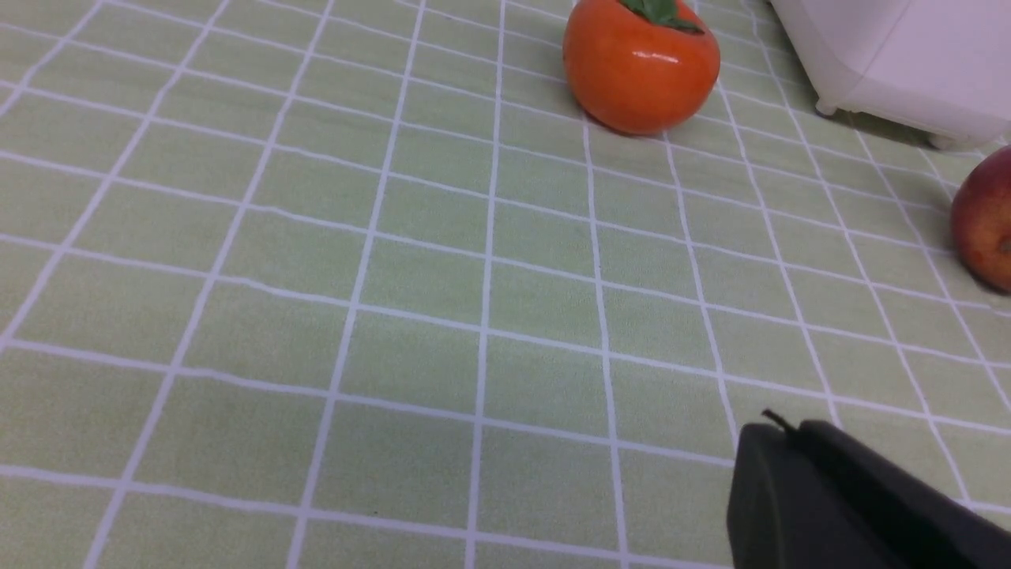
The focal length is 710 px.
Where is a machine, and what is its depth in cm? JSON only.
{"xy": [908, 64], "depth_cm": 42.5}
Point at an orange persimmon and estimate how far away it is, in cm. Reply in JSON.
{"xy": [640, 68], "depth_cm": 34.3}
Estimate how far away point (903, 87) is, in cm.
43.6
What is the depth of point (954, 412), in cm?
30.0
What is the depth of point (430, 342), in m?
0.248
